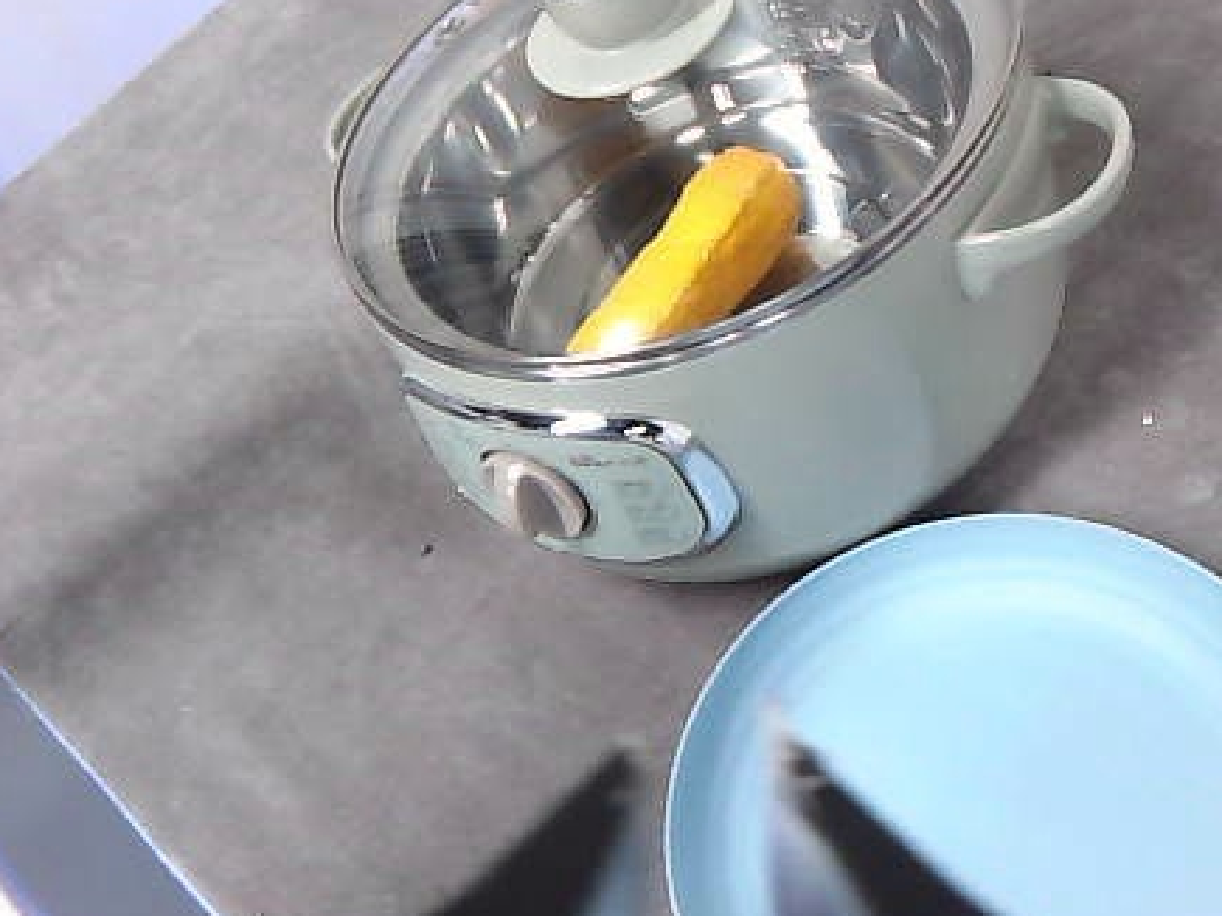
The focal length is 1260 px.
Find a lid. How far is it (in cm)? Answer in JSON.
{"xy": [849, 37], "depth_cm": 45.8}
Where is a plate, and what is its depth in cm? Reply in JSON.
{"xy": [1074, 720], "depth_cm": 39.6}
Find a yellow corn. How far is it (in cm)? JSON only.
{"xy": [731, 223], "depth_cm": 45.1}
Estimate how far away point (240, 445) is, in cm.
59.6
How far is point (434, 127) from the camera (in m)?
0.469
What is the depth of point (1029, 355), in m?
0.429
